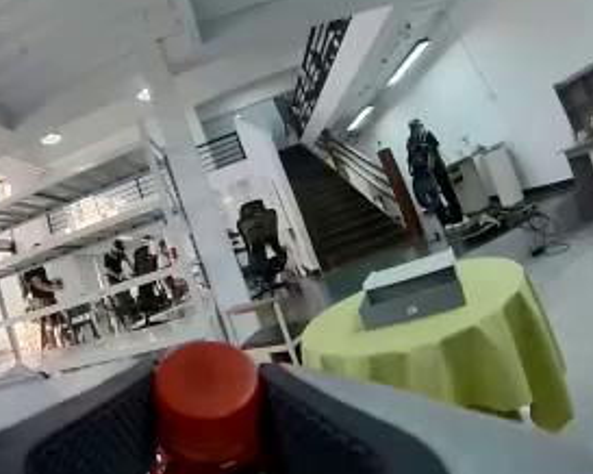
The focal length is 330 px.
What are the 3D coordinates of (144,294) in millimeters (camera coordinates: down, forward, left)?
(796, 3992, 1959)

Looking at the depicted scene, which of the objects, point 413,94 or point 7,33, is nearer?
point 7,33

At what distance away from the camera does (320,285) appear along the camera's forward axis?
3643 mm

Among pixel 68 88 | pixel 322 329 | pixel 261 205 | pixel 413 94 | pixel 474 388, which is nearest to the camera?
pixel 474 388

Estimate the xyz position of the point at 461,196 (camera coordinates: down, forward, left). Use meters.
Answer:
(-0.517, 4.523, -2.304)

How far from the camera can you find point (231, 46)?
253.2 centimetres

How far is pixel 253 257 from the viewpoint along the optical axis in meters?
3.60

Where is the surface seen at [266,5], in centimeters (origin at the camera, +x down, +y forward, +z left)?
(-200.3, 247.3, 17.9)

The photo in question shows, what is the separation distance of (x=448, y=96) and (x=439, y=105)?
0.829ft

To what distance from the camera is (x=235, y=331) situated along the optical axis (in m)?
2.40

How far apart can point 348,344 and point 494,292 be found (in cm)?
34.2

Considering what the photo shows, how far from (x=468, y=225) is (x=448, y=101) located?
193.3 centimetres

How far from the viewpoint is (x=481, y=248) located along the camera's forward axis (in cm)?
277.3

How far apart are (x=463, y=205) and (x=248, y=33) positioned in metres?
3.62

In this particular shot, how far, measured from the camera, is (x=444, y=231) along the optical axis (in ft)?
13.40

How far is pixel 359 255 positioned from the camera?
15.460 ft

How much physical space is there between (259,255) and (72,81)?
2585 millimetres

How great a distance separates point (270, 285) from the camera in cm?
388.9

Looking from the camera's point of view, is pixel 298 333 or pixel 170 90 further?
pixel 170 90

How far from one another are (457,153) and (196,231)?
13.742 feet

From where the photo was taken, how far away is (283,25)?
254.2 cm

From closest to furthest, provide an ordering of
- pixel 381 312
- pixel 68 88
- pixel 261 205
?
pixel 381 312 < pixel 68 88 < pixel 261 205

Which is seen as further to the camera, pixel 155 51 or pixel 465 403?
pixel 155 51
